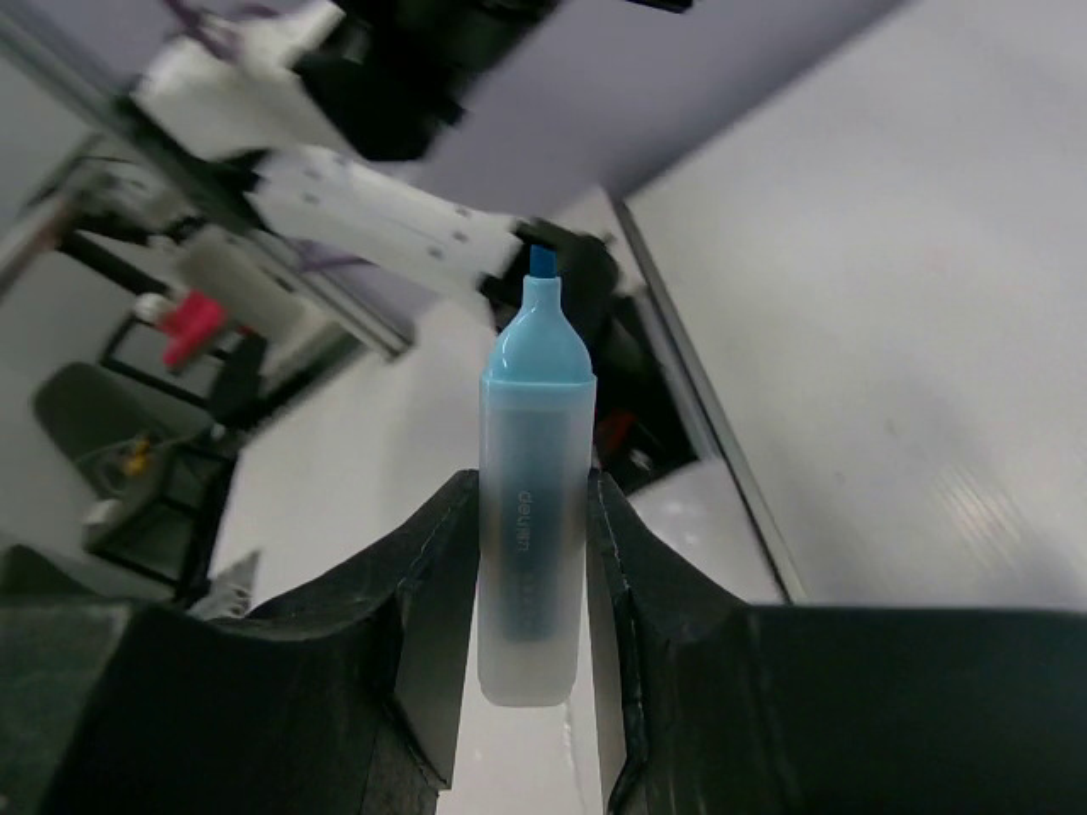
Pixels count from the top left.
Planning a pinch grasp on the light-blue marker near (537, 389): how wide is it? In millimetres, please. 22 millimetres
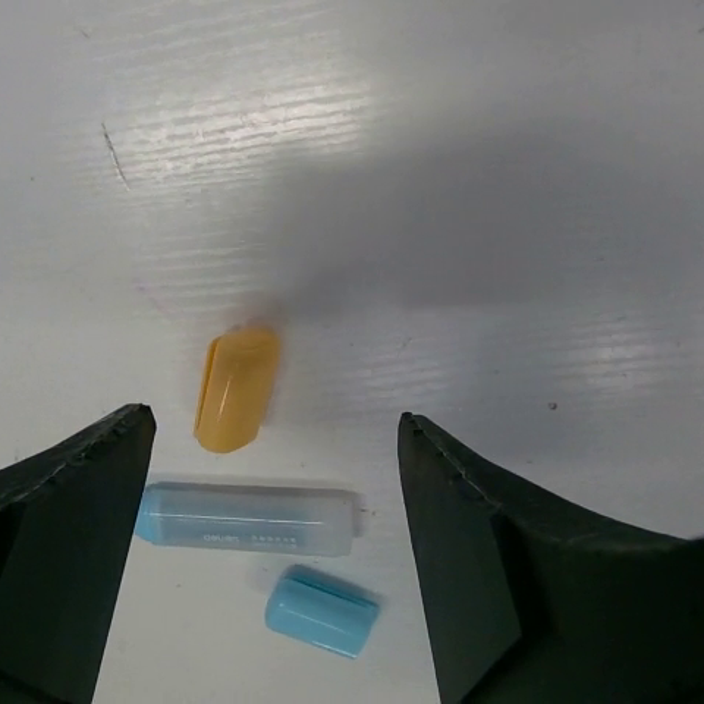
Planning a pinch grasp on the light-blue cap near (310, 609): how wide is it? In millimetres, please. 23 millimetres
